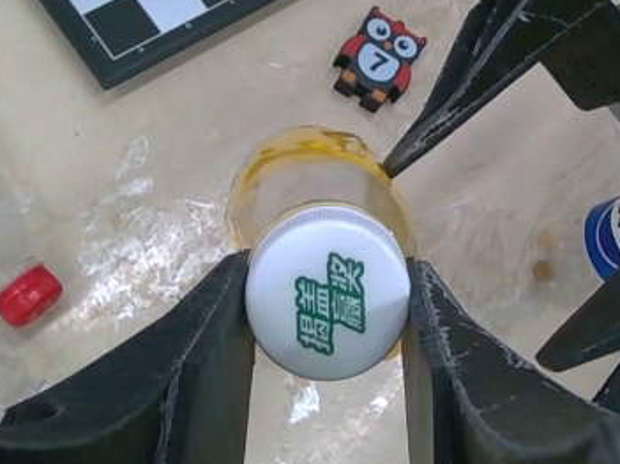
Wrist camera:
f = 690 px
**To touch the orange-yellow bottle near column 322, row 219, would the camera have to travel farther than the red cap near column 23, row 300 is from it?**
no

**Moving sideways at a steady speed, the red cap near column 23, row 300 would exit the picture quickest by heading which way, left or right?**
left

**Starting at the red cap near column 23, row 300 in the picture, which horizontal direction leads toward the white cap near column 329, row 281, right or left?**
right

**Suppose someone insists the red cap near column 23, row 300 is not farther from the camera than the orange-yellow bottle near column 322, row 219. Are they wrong or right?**
wrong

